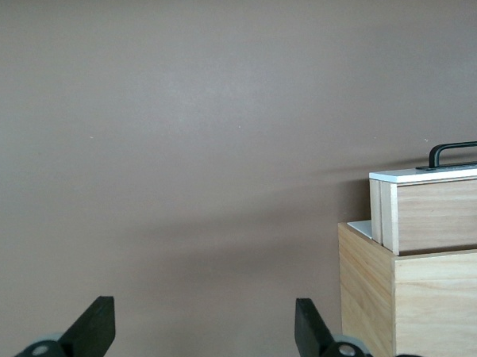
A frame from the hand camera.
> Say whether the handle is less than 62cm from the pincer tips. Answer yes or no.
yes
